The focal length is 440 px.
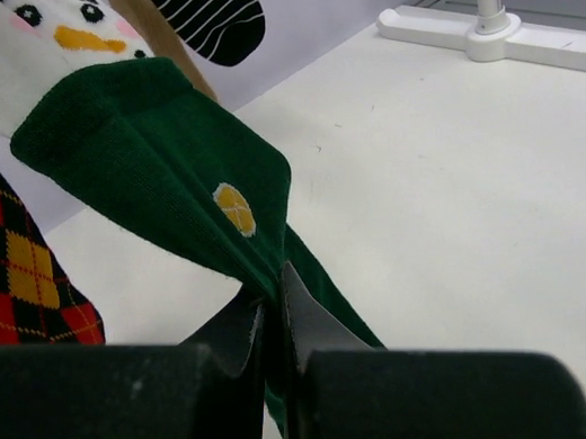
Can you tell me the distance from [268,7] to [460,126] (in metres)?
0.345

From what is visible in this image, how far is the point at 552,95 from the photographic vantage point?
1.350 ft

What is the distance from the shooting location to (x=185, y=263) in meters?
0.433

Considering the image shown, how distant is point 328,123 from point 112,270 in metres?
0.293

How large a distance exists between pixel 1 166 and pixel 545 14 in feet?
2.348

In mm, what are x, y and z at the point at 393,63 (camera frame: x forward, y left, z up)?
(559, -127, 196)

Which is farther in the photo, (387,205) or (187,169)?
(387,205)

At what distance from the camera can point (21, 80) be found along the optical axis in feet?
0.331

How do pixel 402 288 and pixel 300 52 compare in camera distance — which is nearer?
pixel 402 288

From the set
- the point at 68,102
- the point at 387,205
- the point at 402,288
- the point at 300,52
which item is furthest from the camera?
the point at 300,52

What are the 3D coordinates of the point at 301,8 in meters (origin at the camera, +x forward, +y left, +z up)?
(0.643, -0.012, 0.308)

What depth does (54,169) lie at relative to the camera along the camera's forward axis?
0.103 m

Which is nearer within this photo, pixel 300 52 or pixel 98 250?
pixel 98 250

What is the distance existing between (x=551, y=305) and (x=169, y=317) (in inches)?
11.61

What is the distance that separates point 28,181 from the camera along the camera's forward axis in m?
0.575

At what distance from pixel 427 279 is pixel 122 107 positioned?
26.2cm

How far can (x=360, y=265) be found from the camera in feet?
1.160

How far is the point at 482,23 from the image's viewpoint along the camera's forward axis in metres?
0.473

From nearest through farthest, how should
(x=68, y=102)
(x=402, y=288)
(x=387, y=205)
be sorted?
(x=68, y=102), (x=402, y=288), (x=387, y=205)

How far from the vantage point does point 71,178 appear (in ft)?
0.339

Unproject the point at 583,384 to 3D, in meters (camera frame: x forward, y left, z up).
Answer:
(0.240, -0.157, -0.090)

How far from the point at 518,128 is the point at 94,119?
1.275 ft

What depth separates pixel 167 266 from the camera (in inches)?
17.40
